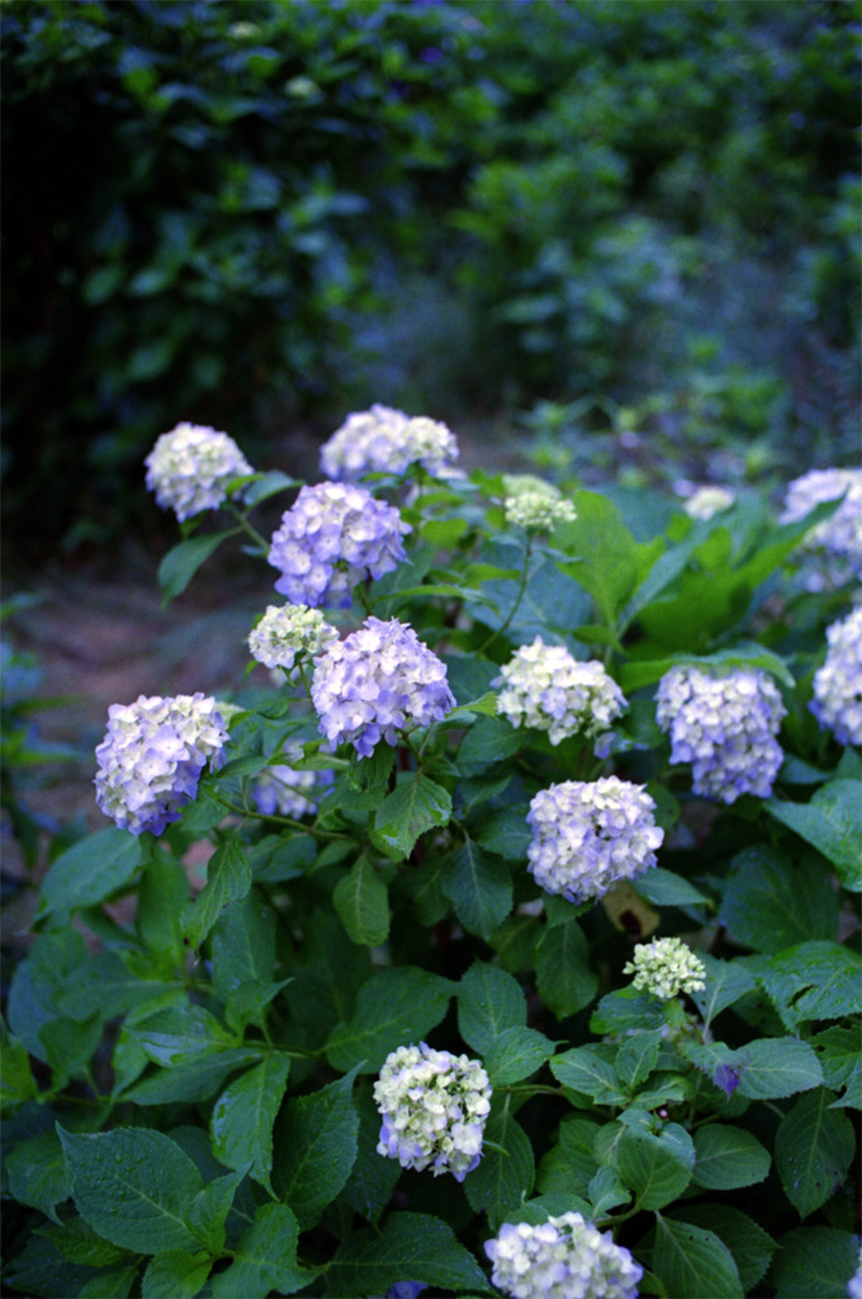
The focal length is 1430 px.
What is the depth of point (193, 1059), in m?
1.233
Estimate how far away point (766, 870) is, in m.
1.374
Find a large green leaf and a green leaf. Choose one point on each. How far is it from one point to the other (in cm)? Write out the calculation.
Large green leaf: at (132, 1188), depth ≈ 113.9 cm
Green leaf: at (316, 1148), depth ≈ 115.4 cm
Gap across the image ≈ 14.6 cm
Depth gap = 115.4 - 113.9 = 1.5 cm
Total distance = sqrt(gap across the image^2 + depth gap^2) = sqrt(14.6^2 + 1.5^2) = 14.7 cm
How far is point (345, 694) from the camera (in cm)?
107.8
